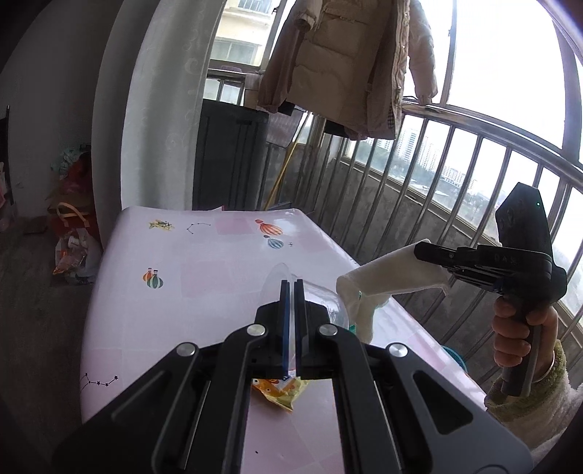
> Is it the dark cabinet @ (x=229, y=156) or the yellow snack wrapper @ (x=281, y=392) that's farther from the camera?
the dark cabinet
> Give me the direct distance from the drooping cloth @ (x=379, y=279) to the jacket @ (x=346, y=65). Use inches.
32.4 in
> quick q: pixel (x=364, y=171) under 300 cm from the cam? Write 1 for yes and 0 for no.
1
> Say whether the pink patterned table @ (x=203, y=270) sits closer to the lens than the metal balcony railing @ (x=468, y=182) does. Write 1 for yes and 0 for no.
1
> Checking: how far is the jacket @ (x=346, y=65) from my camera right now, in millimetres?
660 mm
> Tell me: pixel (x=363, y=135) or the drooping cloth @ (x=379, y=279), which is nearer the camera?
the drooping cloth @ (x=379, y=279)
